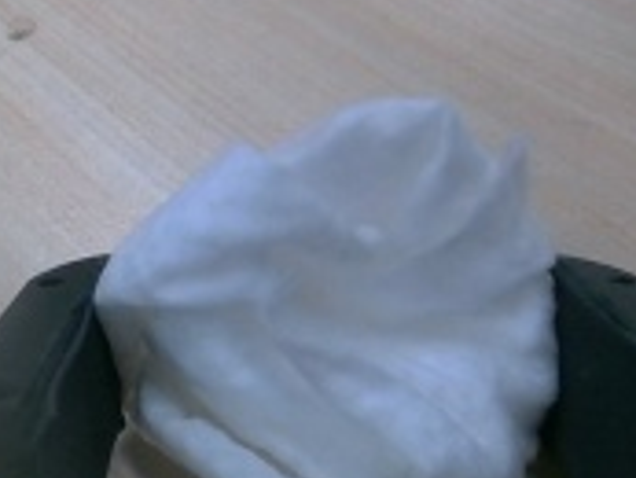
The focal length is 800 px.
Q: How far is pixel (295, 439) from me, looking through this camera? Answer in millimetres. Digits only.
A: 80
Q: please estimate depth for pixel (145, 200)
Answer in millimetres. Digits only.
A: 136
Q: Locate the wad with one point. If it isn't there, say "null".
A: (343, 336)
